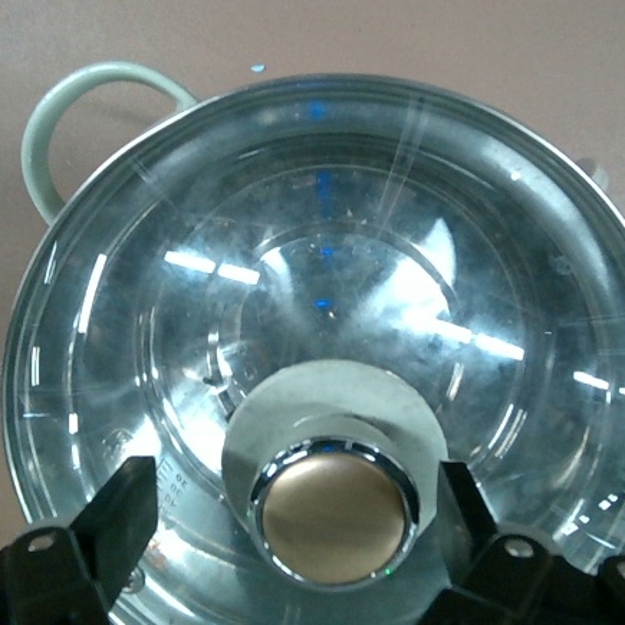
Grasp planning: width of the copper knob, in m?
Answer:
0.036
